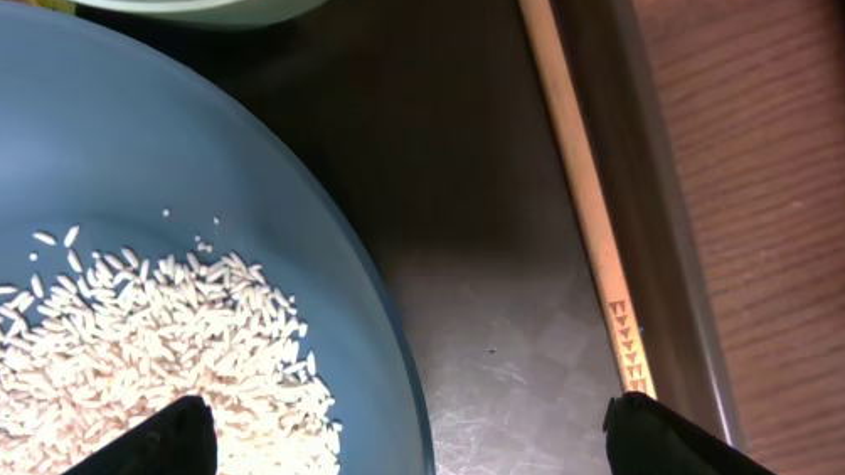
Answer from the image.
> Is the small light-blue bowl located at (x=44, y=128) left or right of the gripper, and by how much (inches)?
Left 3.6 inches.
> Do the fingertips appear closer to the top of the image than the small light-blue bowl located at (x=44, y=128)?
No.
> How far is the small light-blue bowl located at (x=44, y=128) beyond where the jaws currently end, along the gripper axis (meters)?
0.064 meters.
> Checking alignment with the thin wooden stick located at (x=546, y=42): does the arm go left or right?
Right.
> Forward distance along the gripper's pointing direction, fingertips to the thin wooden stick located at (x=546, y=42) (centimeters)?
8.3 centimeters.
